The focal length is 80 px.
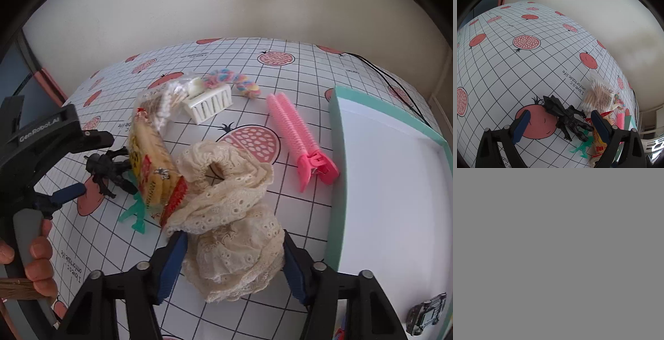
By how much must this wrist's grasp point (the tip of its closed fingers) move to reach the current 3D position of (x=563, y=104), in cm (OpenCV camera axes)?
(0.7, -0.7, 1.7)

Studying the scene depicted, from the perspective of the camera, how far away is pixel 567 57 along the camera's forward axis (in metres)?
0.19

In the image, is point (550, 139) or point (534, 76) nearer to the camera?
point (550, 139)

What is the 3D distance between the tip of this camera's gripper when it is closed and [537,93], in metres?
0.05

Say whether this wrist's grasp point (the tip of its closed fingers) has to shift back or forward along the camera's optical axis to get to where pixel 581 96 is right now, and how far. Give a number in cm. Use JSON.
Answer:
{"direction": "forward", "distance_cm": 3.8}

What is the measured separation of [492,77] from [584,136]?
0.20 m

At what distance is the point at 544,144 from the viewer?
109 millimetres

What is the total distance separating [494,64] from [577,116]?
200 millimetres

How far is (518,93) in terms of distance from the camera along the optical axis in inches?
4.75

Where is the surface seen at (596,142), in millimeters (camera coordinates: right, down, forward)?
(72, 107, 119)

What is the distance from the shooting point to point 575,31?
26.4cm

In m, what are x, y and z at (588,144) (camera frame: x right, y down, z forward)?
(0.058, 0.116, 0.127)

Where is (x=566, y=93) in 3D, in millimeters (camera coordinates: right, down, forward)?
(12, 8, 156)

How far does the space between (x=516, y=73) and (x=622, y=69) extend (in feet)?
1.78

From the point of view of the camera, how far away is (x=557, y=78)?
15.8 cm

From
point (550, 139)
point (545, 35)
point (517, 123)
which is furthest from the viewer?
point (545, 35)

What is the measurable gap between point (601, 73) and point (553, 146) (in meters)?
0.24

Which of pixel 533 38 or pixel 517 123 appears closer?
pixel 517 123

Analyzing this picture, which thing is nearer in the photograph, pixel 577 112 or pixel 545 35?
pixel 577 112

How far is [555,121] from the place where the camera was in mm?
131

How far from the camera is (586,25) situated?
1.103 ft

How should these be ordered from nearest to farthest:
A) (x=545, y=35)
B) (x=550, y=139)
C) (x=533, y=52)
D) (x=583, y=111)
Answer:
1. (x=550, y=139)
2. (x=583, y=111)
3. (x=533, y=52)
4. (x=545, y=35)

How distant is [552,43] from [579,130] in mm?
215

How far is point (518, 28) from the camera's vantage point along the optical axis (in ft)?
0.53

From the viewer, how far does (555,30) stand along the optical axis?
0.21 metres

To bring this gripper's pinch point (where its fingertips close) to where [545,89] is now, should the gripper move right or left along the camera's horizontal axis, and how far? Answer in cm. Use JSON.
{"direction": "left", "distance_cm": 2.7}
